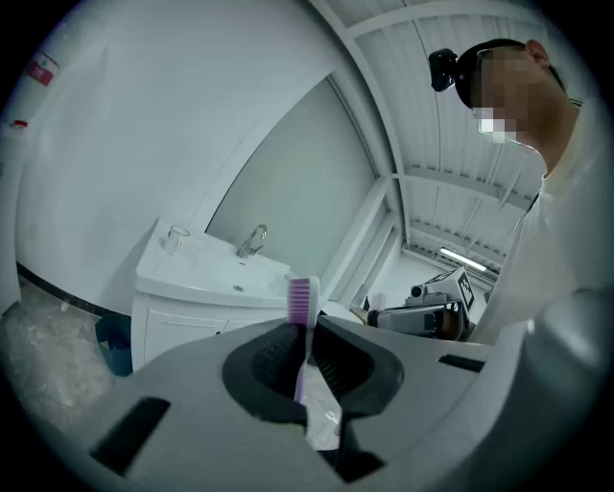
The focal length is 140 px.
What is the range offset of pixel (222, 176) behind the purple toothbrush at (304, 301)? 60.2 centimeters
Okay, how far behind pixel (276, 111) does pixel (371, 249) sit? 198.2 centimeters
Depth reading at pixel (380, 124)? 138.0 centimeters
